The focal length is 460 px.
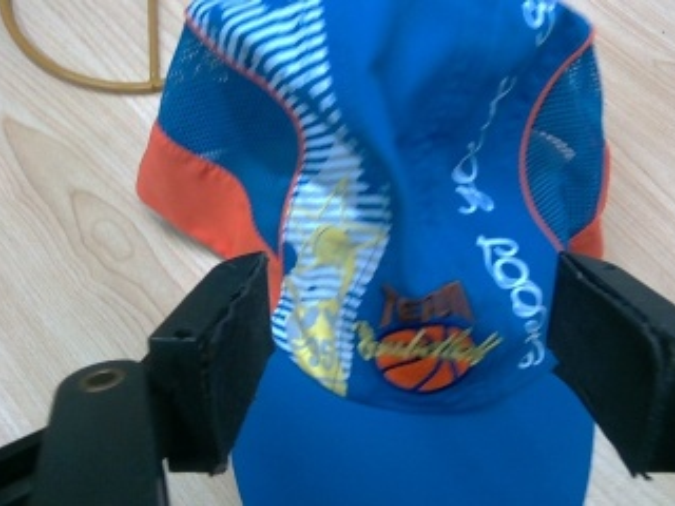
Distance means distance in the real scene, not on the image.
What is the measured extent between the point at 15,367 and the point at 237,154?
12.9 centimetres

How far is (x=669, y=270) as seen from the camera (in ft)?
0.68

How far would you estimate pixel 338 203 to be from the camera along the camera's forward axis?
137mm

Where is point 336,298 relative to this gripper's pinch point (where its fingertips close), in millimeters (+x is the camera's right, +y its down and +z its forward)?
(-18, 8, 32)

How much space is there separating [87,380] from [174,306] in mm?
144

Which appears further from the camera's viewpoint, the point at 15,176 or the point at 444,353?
the point at 15,176

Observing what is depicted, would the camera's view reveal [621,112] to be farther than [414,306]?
Yes

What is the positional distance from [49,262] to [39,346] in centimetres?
3.7

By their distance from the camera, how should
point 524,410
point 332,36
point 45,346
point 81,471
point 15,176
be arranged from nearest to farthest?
point 81,471
point 332,36
point 524,410
point 45,346
point 15,176

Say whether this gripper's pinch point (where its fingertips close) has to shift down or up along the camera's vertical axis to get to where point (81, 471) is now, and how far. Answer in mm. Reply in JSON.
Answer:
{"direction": "down", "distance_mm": 17}

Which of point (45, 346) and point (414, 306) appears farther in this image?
point (45, 346)

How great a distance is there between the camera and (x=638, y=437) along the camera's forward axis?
0.225 ft

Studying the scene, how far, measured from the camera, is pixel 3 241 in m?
0.22

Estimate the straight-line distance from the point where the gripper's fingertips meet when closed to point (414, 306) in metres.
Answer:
0.03

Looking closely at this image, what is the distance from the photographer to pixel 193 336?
0.225 ft

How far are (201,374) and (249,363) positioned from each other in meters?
0.02

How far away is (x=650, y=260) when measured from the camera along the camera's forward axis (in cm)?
20.9

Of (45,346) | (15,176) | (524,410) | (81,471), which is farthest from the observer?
(15,176)

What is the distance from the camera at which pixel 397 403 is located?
15.2cm

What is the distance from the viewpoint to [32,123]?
238 millimetres

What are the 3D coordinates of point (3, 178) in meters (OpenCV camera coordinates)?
(-0.157, -0.035, 0.228)

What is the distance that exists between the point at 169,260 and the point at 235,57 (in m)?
0.11

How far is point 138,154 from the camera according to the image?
23.1cm

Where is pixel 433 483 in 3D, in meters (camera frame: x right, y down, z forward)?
(0.037, 0.088, 0.172)

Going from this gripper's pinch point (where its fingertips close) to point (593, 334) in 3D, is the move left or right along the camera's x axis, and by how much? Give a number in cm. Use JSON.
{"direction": "right", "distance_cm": 2.9}

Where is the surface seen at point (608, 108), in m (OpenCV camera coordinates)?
(0.146, -0.078, 0.236)

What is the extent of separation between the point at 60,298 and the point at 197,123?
0.339 feet
